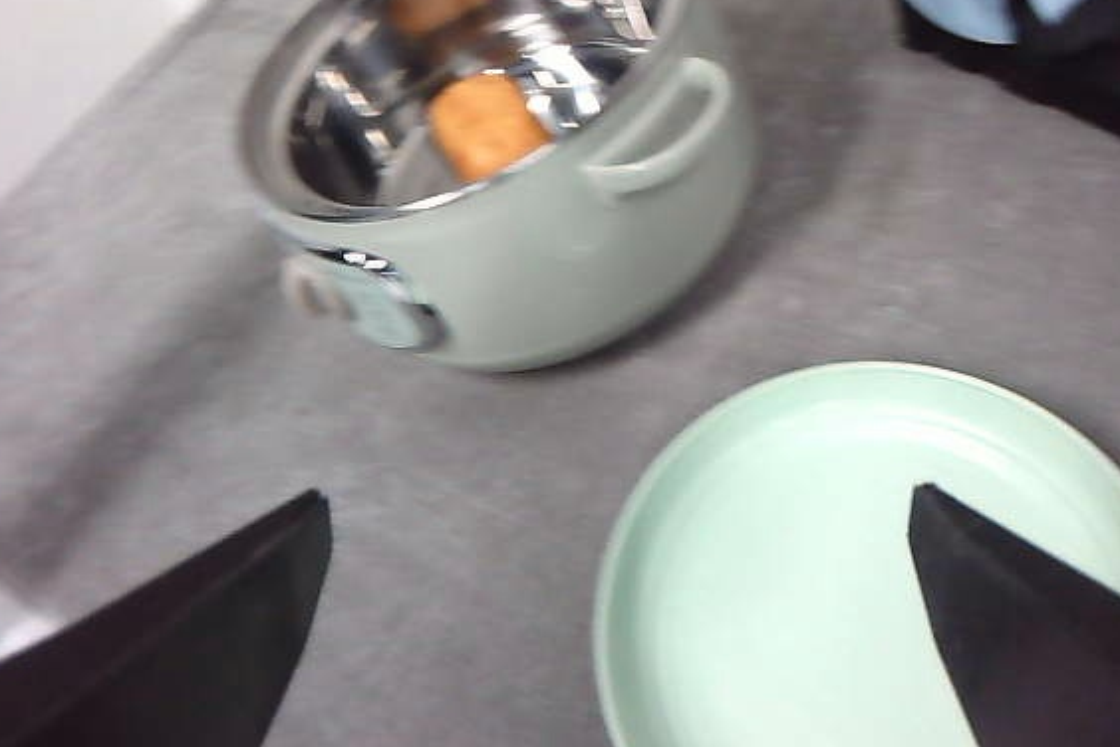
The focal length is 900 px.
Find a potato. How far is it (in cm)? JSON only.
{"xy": [487, 122], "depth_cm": 44.3}
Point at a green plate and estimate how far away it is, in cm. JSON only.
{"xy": [892, 583], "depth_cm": 33.1}
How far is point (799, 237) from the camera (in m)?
0.456
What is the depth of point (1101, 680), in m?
0.084
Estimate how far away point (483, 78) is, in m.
0.465
